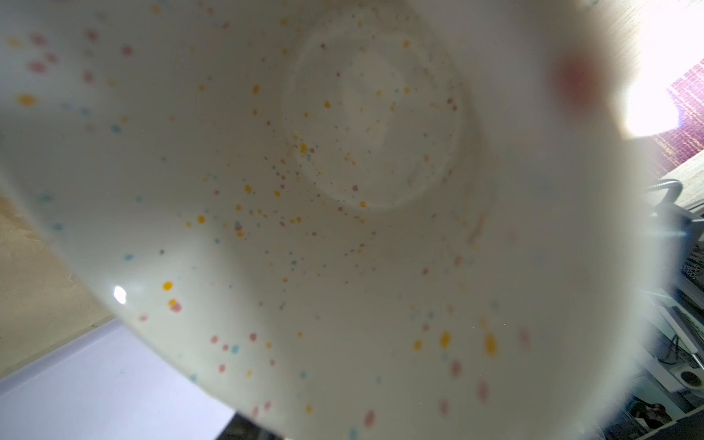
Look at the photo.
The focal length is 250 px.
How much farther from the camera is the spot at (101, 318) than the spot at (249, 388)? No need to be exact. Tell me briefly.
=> 19 centimeters behind.
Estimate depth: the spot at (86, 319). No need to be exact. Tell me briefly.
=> 24 centimeters from the camera.
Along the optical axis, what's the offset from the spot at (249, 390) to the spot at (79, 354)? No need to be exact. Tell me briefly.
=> Roughly 16 centimeters.
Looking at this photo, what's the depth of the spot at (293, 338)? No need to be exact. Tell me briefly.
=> I'd say 7 centimeters.
